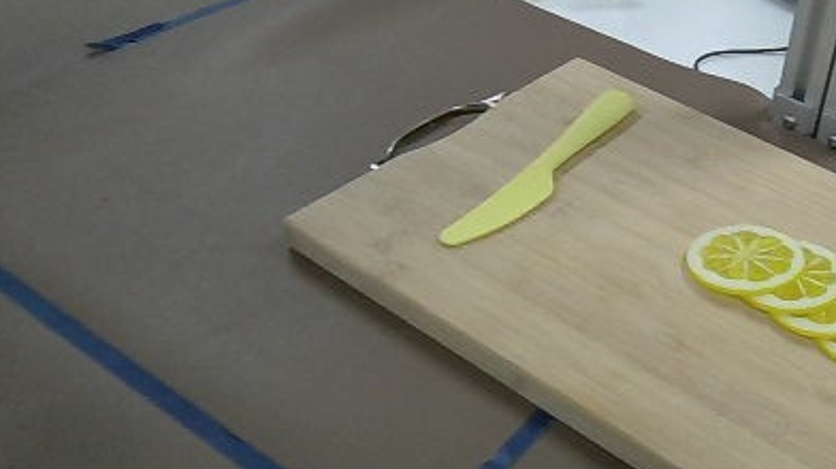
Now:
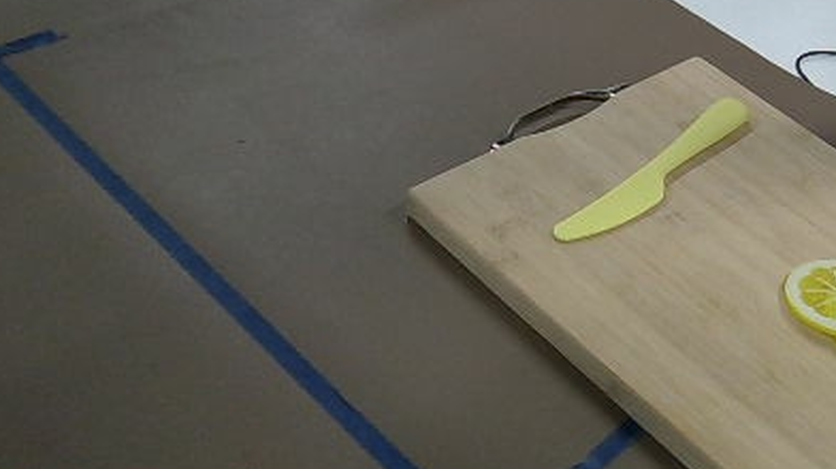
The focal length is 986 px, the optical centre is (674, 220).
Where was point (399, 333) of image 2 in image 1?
[286, 361]
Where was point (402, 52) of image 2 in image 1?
[273, 94]
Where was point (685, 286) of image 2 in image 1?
[583, 271]
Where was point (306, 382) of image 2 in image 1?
[187, 423]
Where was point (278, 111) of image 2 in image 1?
[145, 167]
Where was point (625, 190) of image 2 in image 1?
[513, 189]
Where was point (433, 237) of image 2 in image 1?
[317, 263]
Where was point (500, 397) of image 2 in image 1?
[398, 408]
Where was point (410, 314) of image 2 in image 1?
[297, 341]
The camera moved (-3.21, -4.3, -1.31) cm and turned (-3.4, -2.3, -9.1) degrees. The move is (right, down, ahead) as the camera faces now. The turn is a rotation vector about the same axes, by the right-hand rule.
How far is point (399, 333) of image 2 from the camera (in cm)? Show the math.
In image 1: (286, 361)
Lens distortion: small
Without the rotation = (286, 361) rotated by (3.4, 2.3, 9.1) degrees = (320, 242)
Shift in y = 242 - 333 = -91 px
Pixels from centre = 242 - 220 = 22 px
Depth = (focal length * move down - pixels from centre * move ahead) / shift = (986 * (-4.3) - 22 * (-1.31)) / (-91) = (-4239.8 - (-28.82)) / (-91) = -4210.98 / (-91) = 46.3 cm
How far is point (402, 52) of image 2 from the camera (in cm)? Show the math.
In image 1: (273, 94)
Lens distortion: small
Without the rotation = (273, 94) rotated by (3.4, 2.3, 9.1) degrees = (343, -22)
Shift in y = -22 - 52 = -74 px
Pixels from centre = -22 - 220 = -242 px
Depth = (focal length * move down - pixels from centre * move ahead) / shift = (986 * (-4.3) - (-242) * (-1.31)) / (-74) = (-4239.8 - 317.02) / (-74) = -4556.82 / (-74) = 61.6 cm
